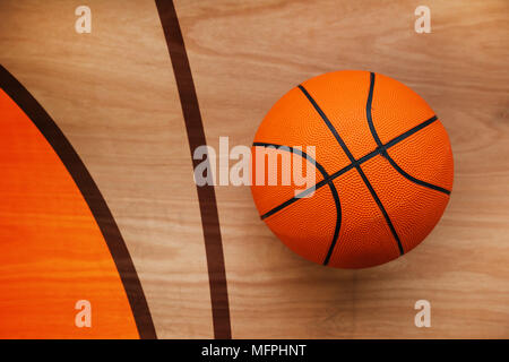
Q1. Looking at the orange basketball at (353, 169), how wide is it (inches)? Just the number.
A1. 9.4

